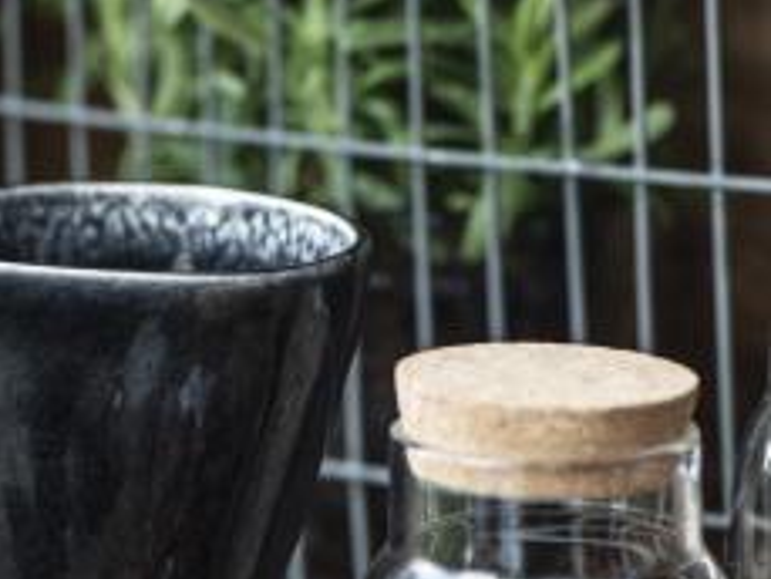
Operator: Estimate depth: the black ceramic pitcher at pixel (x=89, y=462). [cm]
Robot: Approximately 101.1 cm
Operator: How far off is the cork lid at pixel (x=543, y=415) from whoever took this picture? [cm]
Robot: Approximately 94.6 cm
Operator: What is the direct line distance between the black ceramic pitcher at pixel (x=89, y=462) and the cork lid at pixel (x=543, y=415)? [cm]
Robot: Approximately 10.9 cm
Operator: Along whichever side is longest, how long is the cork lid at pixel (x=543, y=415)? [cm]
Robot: Approximately 5.4 cm
